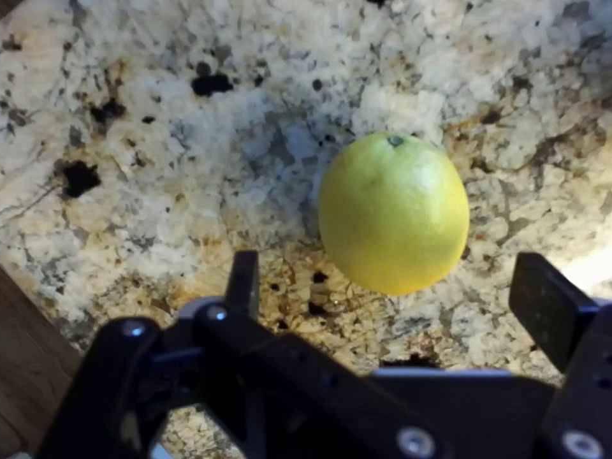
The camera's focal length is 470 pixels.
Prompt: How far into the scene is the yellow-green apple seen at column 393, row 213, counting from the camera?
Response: 6.3 in

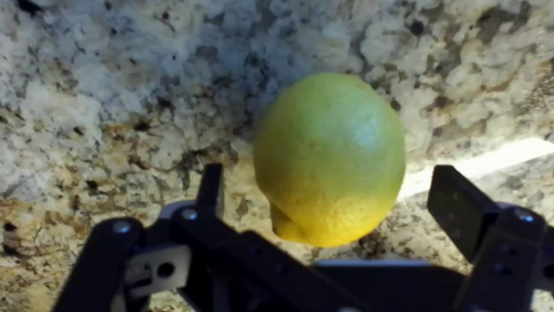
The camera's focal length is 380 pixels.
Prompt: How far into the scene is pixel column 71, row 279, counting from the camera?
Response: 3.4 in

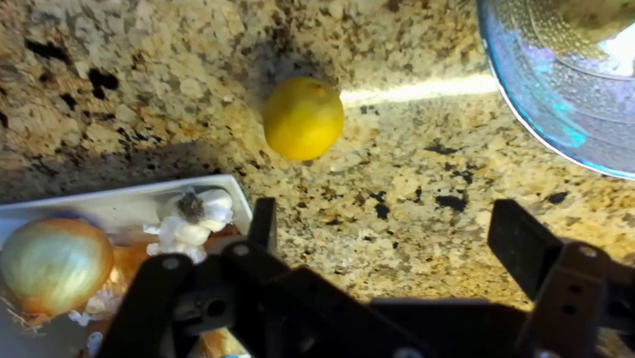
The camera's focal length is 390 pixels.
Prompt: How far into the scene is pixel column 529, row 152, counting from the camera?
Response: 13.3 in

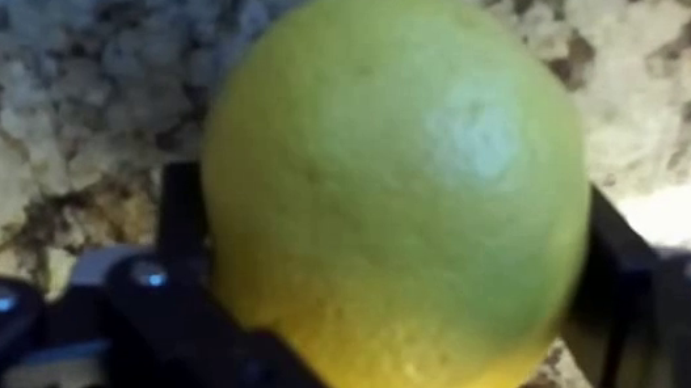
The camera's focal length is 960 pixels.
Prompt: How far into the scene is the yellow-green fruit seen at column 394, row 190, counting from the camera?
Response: 4.9 in

